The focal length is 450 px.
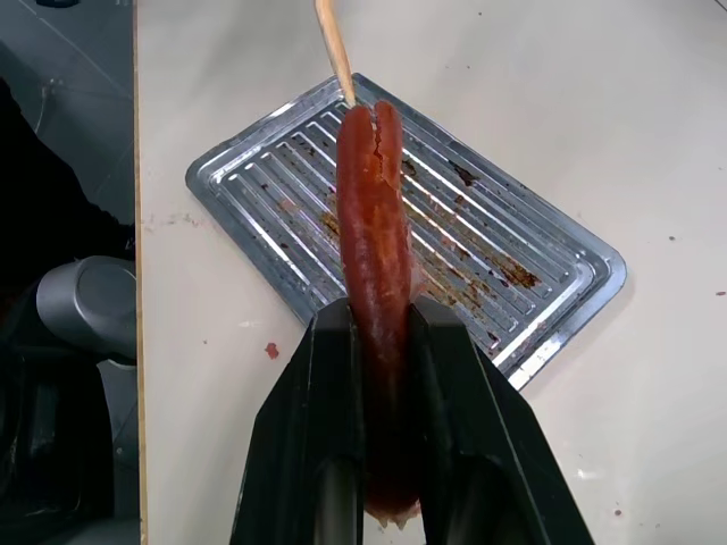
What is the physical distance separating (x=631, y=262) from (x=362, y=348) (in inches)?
7.82

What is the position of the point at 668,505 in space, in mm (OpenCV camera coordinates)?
(126, 95, 182)

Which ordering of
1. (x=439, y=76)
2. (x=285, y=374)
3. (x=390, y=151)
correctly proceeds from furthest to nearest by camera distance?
1. (x=439, y=76)
2. (x=390, y=151)
3. (x=285, y=374)

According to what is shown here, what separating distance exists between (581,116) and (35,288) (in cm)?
43.7

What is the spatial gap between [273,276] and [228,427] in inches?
3.06

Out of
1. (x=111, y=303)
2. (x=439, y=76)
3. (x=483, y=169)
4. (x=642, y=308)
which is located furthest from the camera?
(x=111, y=303)

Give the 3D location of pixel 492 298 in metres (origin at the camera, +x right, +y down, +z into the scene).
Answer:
(0.066, 0.013, 0.222)

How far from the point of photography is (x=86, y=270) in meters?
0.388

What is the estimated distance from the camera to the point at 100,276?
0.394 m

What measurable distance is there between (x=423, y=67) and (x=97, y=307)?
323 mm

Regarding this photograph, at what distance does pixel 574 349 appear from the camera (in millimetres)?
213

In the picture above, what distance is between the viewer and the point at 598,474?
190mm

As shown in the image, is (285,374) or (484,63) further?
(484,63)

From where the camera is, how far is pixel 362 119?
0.102 m

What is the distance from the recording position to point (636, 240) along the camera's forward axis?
0.750ft

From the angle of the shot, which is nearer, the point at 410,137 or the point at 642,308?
the point at 642,308

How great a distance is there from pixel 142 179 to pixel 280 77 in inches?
4.58

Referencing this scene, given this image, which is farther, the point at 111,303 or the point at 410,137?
the point at 111,303

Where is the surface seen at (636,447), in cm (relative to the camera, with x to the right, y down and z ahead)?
(12.0, 7.6, 19.1)

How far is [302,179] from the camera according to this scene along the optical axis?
268mm

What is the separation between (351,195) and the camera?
0.307 ft

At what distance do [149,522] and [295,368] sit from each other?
0.574ft

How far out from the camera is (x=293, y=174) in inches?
10.65
